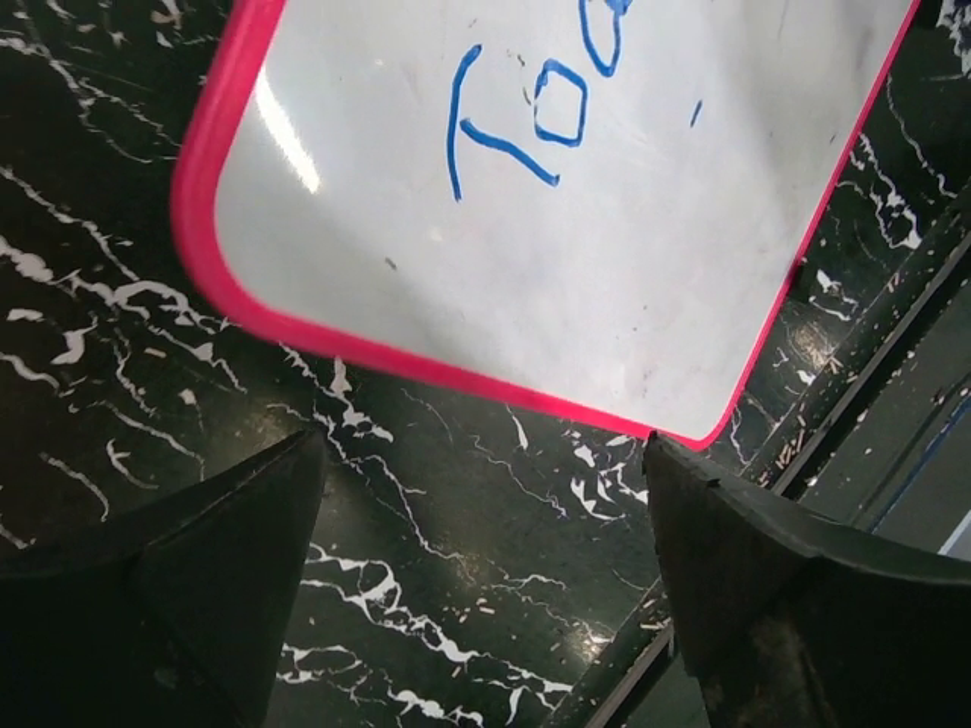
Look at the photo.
From where the picture was taken, the whiteboard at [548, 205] is about 15.8 centimeters away.
Taken left-right from the claw, the whiteboard is located 1.8 centimeters right.
